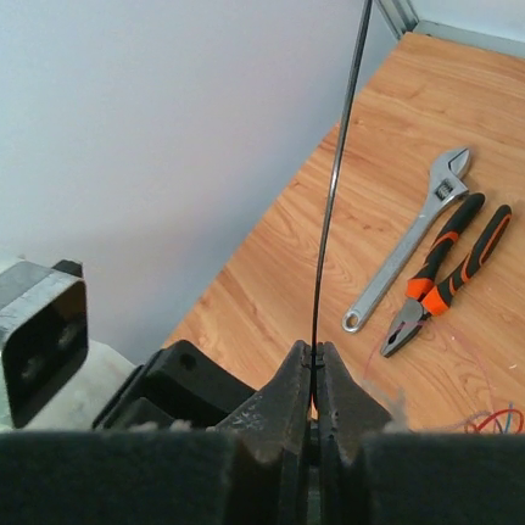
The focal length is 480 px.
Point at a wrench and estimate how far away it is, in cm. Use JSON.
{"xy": [448, 169], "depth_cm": 53.7}
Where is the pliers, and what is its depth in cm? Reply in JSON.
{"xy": [426, 299], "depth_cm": 48.8}
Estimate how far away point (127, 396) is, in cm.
17.2
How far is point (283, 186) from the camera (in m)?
0.760
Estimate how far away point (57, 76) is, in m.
0.521
